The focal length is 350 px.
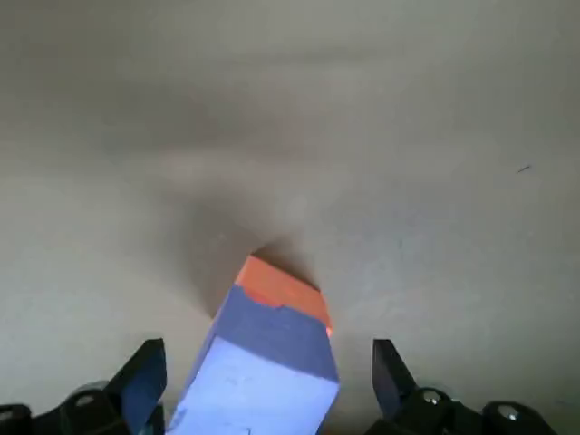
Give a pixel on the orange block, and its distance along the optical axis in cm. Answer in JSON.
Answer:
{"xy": [281, 285], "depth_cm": 23.0}

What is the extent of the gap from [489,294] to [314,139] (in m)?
0.183

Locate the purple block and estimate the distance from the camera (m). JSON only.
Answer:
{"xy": [264, 362], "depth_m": 0.137}

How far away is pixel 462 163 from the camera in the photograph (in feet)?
0.826

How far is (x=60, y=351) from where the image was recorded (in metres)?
0.262

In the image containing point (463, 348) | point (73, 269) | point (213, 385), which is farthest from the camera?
point (463, 348)

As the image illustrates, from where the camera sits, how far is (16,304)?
0.253m

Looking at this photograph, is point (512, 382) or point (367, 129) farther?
point (512, 382)

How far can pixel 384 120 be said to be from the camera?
0.243m

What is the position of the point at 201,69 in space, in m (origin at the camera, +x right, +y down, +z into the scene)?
(-0.059, -0.099, 0.231)

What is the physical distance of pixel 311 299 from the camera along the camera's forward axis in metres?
0.236

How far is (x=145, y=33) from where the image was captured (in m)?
0.225

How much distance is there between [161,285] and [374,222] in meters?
0.162

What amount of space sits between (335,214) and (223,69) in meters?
0.125

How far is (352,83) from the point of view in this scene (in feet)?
0.780

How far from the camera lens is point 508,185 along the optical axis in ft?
0.842

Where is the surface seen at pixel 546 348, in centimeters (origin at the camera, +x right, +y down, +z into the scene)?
(20.8, 10.5, 28.3)

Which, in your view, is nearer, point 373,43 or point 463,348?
point 373,43

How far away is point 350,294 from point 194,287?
4.58 inches
